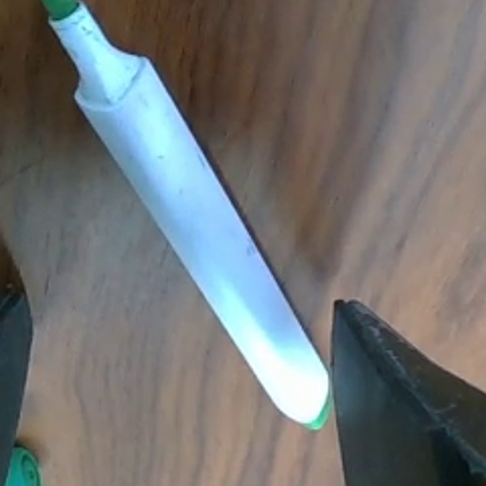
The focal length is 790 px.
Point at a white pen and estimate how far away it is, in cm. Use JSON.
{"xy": [179, 205], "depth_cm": 13.4}
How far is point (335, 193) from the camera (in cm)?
14.6
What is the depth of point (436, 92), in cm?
13.6
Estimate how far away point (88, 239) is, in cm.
14.3
